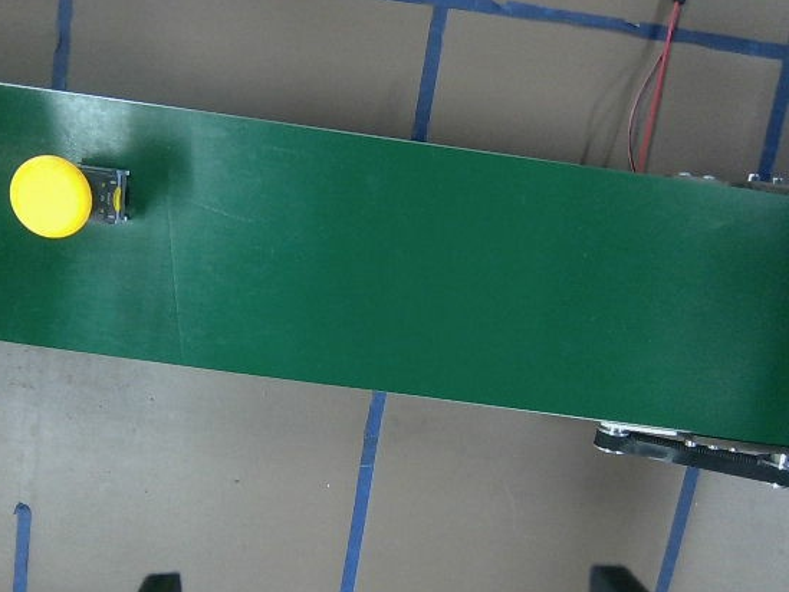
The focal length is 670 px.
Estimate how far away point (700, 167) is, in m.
0.45
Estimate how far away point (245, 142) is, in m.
0.38
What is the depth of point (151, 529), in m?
0.50
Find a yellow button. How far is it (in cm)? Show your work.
Pixel: (49, 190)
Endpoints: (51, 155), (51, 237)
Apparent size = 237 − 155 = 82 px
Real size ≈ 4.2 cm
Depth = focal length × real size / apparent size = 670 × 4.2 / 82 = 34.3 cm
